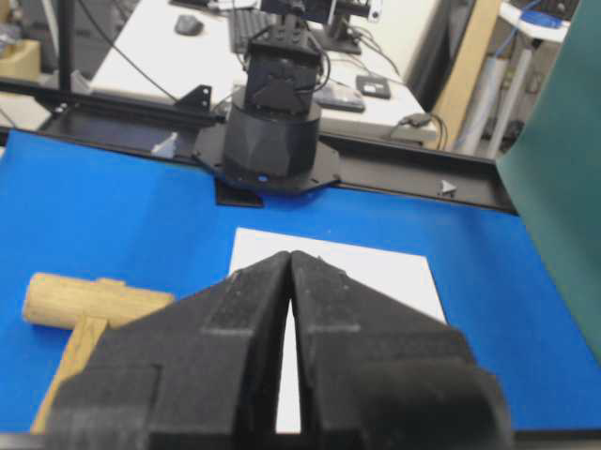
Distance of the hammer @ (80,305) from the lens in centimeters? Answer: 48 centimeters
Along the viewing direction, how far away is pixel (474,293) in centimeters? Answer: 63 centimeters
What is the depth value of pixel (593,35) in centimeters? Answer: 64 centimeters
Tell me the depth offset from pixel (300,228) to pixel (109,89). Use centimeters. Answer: 28 centimeters
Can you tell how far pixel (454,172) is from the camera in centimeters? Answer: 90 centimeters
